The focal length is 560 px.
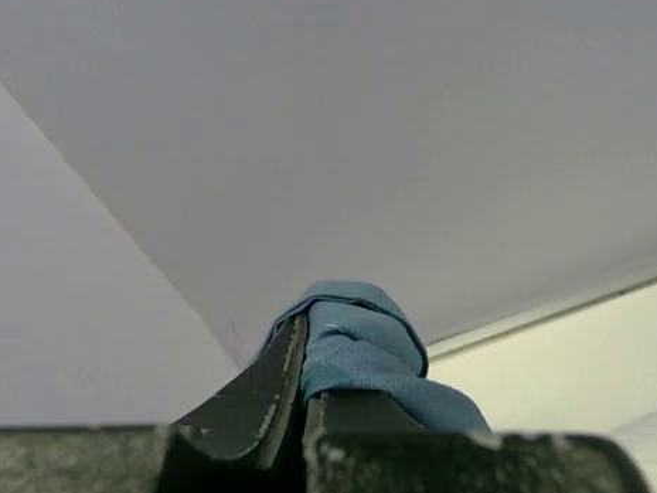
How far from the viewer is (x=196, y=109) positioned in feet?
1.754

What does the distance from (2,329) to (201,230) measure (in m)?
0.257

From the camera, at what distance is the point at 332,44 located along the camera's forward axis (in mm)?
514

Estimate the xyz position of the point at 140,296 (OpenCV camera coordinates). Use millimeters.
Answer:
(-197, 53, 587)

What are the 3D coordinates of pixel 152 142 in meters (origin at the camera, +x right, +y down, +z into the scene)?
(-0.172, -0.101, 0.549)

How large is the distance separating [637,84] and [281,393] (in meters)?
0.626

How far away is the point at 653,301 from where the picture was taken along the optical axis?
71.4cm

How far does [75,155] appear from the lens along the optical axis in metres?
0.545

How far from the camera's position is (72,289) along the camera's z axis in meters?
0.482

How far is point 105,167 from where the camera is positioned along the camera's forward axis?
1.829 ft

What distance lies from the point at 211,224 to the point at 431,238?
0.849 ft

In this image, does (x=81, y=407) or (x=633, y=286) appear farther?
(x=633, y=286)

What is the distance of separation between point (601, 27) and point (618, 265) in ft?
1.115

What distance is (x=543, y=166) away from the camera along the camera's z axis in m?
0.630

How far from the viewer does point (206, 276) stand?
65.9 centimetres

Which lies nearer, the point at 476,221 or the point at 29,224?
the point at 29,224

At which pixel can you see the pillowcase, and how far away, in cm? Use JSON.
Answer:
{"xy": [353, 339], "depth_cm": 12.2}
